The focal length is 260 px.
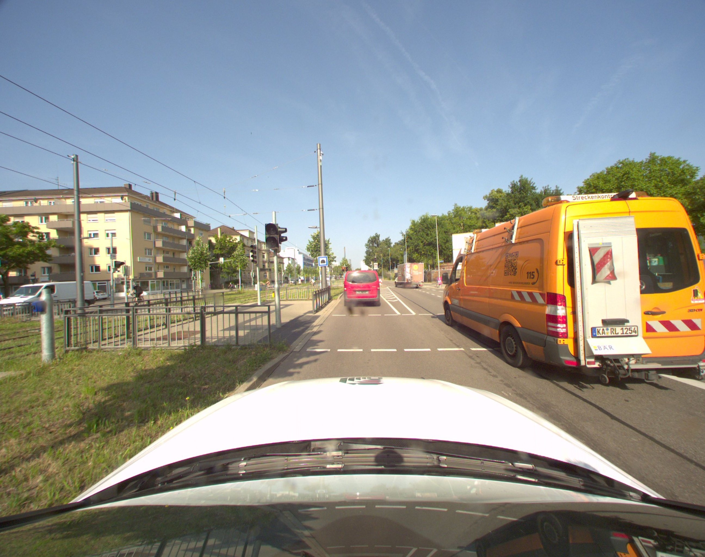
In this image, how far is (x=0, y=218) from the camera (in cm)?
2771

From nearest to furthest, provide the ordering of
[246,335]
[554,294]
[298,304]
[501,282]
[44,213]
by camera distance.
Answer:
[554,294] → [501,282] → [246,335] → [298,304] → [44,213]

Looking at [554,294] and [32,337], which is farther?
[32,337]

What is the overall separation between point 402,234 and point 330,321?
202 feet

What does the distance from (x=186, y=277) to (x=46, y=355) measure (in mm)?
56471

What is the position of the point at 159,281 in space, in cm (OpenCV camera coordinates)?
(-3679, 86, 4899)

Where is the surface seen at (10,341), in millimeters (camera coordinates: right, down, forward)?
(-10261, 1877, 7794)

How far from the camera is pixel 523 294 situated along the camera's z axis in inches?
162

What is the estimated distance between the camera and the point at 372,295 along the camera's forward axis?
42.1 ft

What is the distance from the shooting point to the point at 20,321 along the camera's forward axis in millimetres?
12457

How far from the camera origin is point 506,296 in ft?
15.1

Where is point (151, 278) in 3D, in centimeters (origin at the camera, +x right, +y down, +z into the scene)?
(-3656, 27, 4684)

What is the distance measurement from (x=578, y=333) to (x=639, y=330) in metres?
0.64

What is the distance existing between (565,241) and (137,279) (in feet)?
187

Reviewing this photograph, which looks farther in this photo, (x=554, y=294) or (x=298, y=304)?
(x=298, y=304)

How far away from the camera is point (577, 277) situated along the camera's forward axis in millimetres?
3271

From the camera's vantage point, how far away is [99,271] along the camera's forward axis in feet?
141

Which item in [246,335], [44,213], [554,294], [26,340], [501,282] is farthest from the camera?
[44,213]

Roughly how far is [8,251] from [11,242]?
6.83 meters

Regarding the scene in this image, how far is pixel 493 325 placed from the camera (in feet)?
16.7

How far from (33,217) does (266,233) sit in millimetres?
61752

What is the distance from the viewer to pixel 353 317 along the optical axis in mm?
9872

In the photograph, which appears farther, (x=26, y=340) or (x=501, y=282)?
(x=26, y=340)
